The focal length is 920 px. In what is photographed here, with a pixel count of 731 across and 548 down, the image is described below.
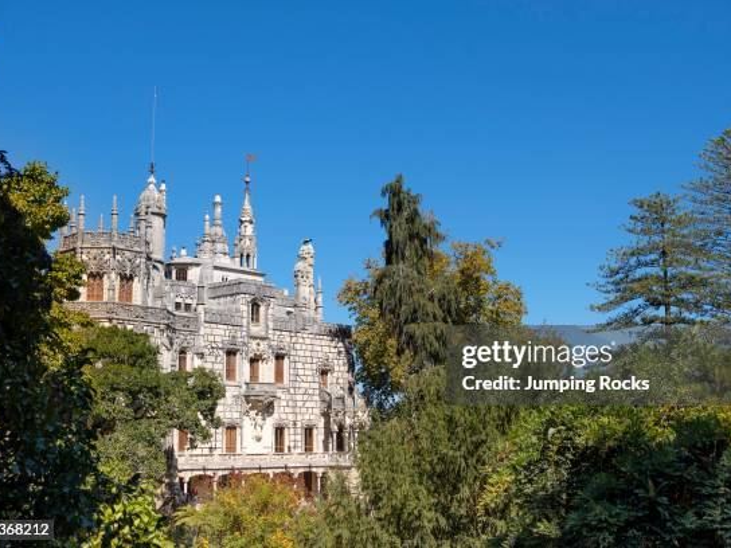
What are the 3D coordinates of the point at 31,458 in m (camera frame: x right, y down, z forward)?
(-2.79, 1.54, 7.74)

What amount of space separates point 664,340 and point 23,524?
982 inches

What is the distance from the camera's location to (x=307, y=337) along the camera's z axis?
50.4 m

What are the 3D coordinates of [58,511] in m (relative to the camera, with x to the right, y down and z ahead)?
(-2.58, 1.99, 7.79)

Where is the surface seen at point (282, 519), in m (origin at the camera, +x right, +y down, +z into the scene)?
(-2.53, 7.51, 28.33)

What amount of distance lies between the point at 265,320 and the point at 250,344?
168 cm

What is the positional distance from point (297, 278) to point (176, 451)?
1487 cm

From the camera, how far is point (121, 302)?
1567 inches

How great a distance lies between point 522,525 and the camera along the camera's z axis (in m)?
14.8

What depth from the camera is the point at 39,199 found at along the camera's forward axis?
24.1m

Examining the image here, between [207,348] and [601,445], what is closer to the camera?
[601,445]

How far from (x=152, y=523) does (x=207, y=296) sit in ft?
121

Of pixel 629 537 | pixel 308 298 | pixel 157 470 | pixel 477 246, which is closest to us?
pixel 629 537

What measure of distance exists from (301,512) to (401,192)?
677 inches

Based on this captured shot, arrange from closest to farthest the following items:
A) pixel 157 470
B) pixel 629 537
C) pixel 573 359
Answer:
pixel 629 537, pixel 573 359, pixel 157 470

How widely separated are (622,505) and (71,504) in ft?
24.8

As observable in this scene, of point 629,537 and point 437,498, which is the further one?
point 437,498

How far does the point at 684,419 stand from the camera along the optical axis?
13.9m

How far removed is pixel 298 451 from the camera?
48.8m

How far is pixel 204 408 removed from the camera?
36672mm

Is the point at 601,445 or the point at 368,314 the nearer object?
the point at 601,445

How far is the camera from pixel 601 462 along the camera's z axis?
14099 millimetres

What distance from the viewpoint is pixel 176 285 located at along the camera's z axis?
178 feet
